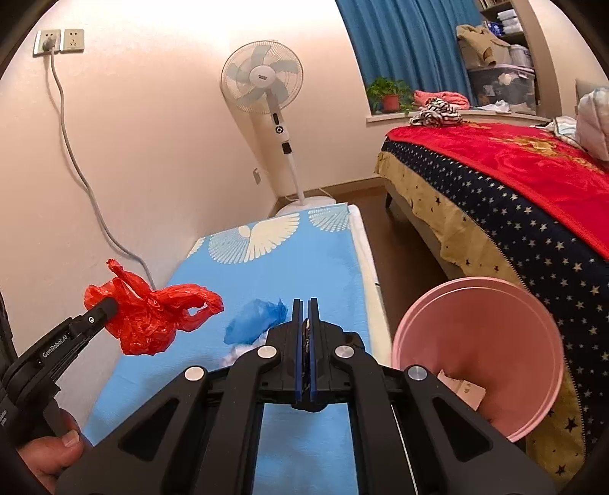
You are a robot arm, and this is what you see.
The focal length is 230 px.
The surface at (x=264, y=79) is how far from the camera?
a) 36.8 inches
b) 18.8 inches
a
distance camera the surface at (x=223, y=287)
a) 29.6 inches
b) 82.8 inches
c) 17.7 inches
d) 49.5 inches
c
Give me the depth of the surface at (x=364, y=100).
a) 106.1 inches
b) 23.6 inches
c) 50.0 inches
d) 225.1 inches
c
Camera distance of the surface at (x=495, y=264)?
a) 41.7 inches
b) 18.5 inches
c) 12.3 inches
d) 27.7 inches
c
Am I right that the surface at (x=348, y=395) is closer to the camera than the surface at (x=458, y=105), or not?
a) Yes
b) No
a
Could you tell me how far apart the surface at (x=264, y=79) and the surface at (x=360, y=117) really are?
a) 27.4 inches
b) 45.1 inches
a
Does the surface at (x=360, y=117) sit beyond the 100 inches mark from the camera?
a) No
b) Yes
a
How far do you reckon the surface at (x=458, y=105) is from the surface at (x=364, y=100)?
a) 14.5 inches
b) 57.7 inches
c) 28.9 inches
c
